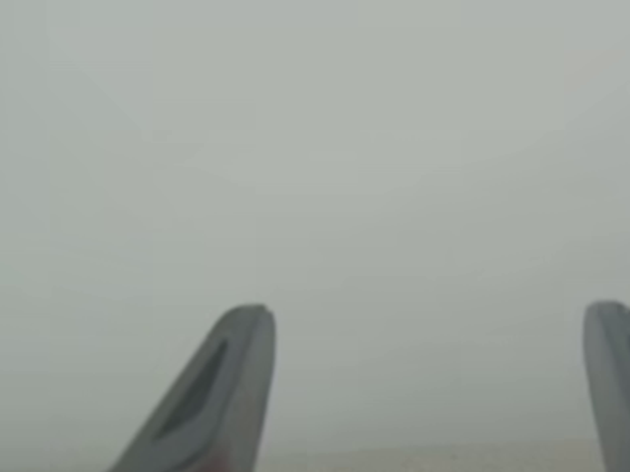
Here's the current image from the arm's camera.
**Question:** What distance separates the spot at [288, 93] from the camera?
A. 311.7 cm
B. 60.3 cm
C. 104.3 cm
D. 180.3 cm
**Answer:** B

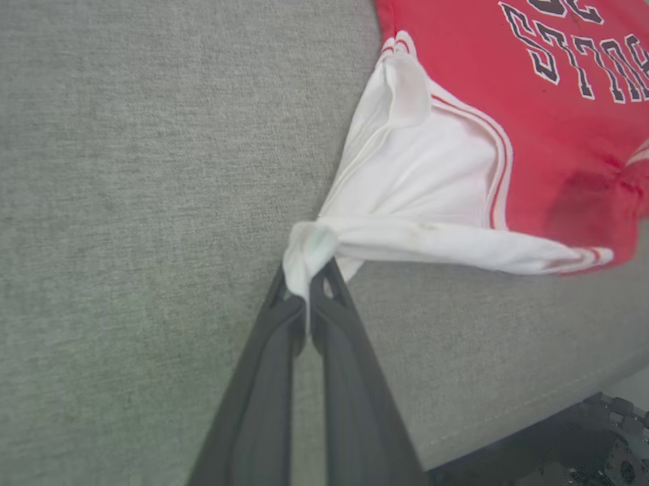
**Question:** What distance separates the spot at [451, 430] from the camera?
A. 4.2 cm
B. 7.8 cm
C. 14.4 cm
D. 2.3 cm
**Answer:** C

